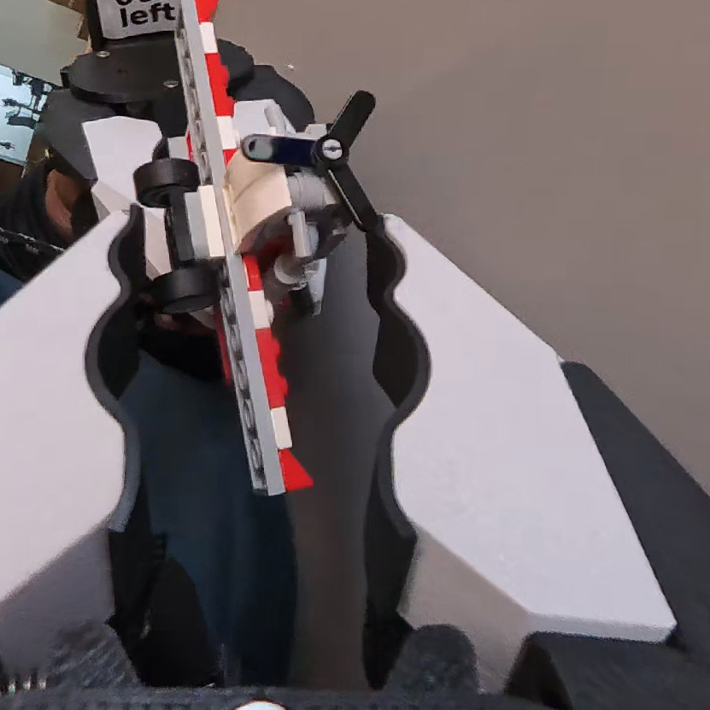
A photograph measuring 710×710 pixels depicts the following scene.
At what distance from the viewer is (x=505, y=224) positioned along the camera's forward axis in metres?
0.191

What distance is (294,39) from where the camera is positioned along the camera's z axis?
1.162ft

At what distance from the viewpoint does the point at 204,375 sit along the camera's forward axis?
303 millimetres

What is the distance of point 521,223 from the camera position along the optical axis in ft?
0.611

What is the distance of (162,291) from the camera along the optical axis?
5.46 inches

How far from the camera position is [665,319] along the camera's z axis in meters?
0.148

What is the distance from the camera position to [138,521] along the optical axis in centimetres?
7.5

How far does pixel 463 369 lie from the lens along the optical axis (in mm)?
96
